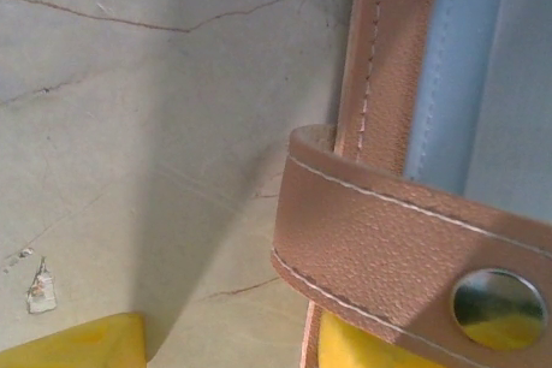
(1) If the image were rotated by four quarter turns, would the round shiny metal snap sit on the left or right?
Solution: Right.
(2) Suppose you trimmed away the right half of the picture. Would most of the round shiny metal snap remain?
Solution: No.
